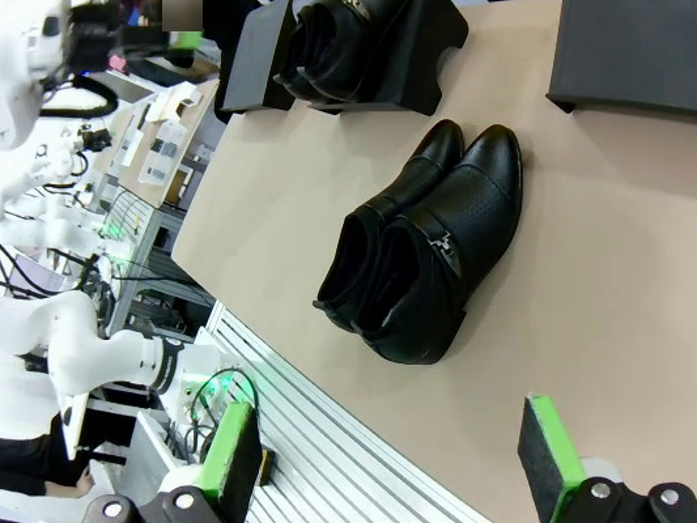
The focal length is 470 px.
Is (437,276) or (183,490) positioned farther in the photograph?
(437,276)

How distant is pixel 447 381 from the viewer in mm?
461

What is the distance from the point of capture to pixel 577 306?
38.7 centimetres

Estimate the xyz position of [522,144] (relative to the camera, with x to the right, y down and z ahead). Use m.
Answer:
(0.190, -0.131, 0.489)

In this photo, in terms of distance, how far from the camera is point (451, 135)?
0.527 m

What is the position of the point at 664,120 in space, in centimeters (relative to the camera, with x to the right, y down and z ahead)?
(30.0, -14.0, 36.8)

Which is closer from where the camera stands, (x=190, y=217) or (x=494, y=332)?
(x=494, y=332)

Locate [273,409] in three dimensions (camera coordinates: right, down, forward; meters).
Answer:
(-0.146, 0.285, 0.876)

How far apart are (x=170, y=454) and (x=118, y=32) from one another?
93.0 cm

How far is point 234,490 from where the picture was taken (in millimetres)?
120

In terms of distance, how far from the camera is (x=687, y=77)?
0.300 m

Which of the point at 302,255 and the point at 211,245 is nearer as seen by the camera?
the point at 302,255

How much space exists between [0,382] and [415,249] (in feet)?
9.407

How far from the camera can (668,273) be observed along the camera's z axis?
0.332 metres

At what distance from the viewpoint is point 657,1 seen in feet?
1.039

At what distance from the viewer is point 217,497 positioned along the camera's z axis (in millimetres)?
109

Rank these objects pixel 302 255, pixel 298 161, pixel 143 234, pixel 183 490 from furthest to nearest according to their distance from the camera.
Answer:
pixel 143 234, pixel 298 161, pixel 302 255, pixel 183 490

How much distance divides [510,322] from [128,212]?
2.119 m

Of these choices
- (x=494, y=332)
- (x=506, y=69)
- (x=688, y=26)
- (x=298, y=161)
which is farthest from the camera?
(x=298, y=161)

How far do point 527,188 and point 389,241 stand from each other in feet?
0.516

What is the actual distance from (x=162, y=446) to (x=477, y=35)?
43.06 inches

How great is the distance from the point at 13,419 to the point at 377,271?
2.691m

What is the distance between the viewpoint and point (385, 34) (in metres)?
0.584
